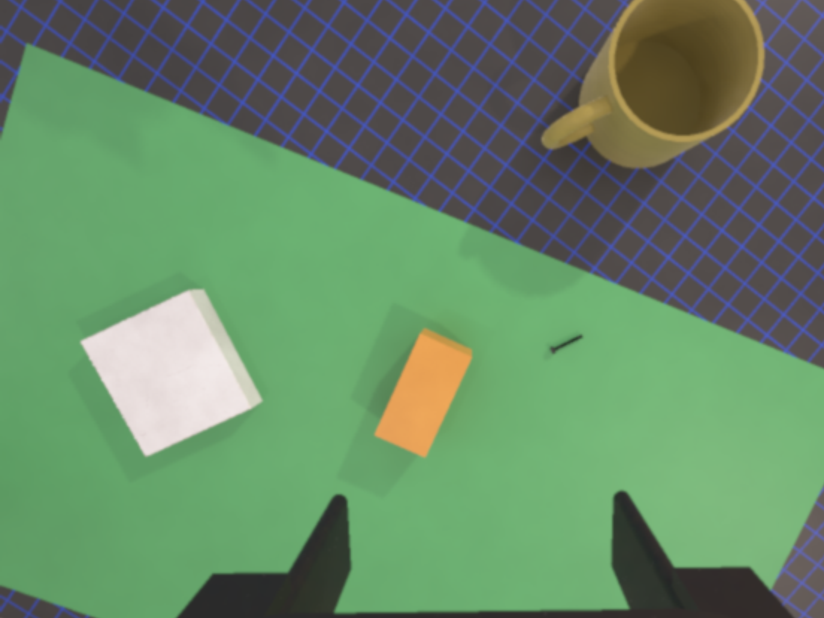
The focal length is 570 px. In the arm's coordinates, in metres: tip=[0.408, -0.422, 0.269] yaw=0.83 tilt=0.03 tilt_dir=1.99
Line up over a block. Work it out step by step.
Block: pixel (424, 393)
Where the gripper would land: (473, 369)
Offset right in the picture ≈ -0.032 m
Offset up in the picture ≈ -0.009 m
Picture right, in the arm's axes = (cos(yaw), sin(yaw)) = (cos(0.83), sin(0.83)) = (0.675, 0.738)
Picture up, in the arm's axes = (-sin(yaw), cos(yaw)) = (-0.738, 0.675)
Move = offset right × picture right + offset up × picture up = -0.032 × (0.675, 0.738) + (-0.009) × (-0.738, 0.675) = (-0.015, -0.030) m
Target = tip + move = (0.408, -0.422) + (-0.015, -0.030) = (0.393, -0.452) m
Distance to move = √((-0.015)² + (-0.030)²) = 0.034 m
Lined up before the move (within 0.02 m)? 0.034 ≥ 0.02, so no
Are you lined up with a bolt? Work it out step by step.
Bolt: pixel (565, 344)
Where the gripper would land: (473, 369)
Offset right in the picture ≈ 0.063 m
Offset up in the picture ≈ 0.017 m
Picture right, in the arm's axes = (cos(yaw), sin(yaw)) = (cos(0.83), sin(0.83)) = (0.675, 0.738)
Picture up, in the arm's axes = (-sin(yaw), cos(yaw)) = (-0.738, 0.675)
Move = offset right × picture right + offset up × picture up = 0.063 × (0.675, 0.738) + 0.017 × (-0.738, 0.675) = (0.030, 0.058) m
Target = tip + move = (0.408, -0.422) + (0.030, 0.058) = (0.438, -0.364) m
Distance to move = √(0.030² + 0.058²) = 0.065 m
Lined up (within 0.02 m)? 0.065 ≥ 0.02, so no
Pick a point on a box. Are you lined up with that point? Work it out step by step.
Box: pixel (172, 370)
Where the gripper would land: (473, 369)
Offset right in the picture ≈ -0.200 m
Offset up in the picture ≈ 0.005 m
Picture right, in the arm's axes = (cos(yaw), sin(yaw)) = (cos(0.83), sin(0.83)) = (0.675, 0.738)
Picture up, in the arm's axes = (-sin(yaw), cos(yaw)) = (-0.738, 0.675)
Move = offset right × picture right + offset up × picture up = -0.200 × (0.675, 0.738) + 0.005 × (-0.738, 0.675) = (-0.139, -0.144) m
Target = tip + move = (0.408, -0.422) + (-0.139, -0.144) = (0.269, -0.566) m
Distance to move = √((-0.139)² + (-0.144)²) = 0.200 m
Lined up (within 0.02 m)? 0.200 ≥ 0.02, so no
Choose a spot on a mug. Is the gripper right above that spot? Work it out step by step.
Mug: pixel (666, 78)
Where the gripper would land: (473, 369)
Offset right in the picture ≈ 0.128 m
Offset up in the picture ≈ 0.192 m
Picture right, in the arm's axes = (cos(yaw), sin(yaw)) = (cos(0.83), sin(0.83)) = (0.675, 0.738)
Picture up, in the arm's axes = (-sin(yaw), cos(yaw)) = (-0.738, 0.675)
Move = offset right × picture right + offset up × picture up = 0.128 × (0.675, 0.738) + 0.192 × (-0.738, 0.675) = (-0.055, 0.224) m
Target = tip + move = (0.408, -0.422) + (-0.055, 0.224) = (0.353, -0.198) m
Distance to move = √((-0.055)² + 0.224²) = 0.231 m
Lined up (within 0.02 m)? 0.231 ≥ 0.02, so no
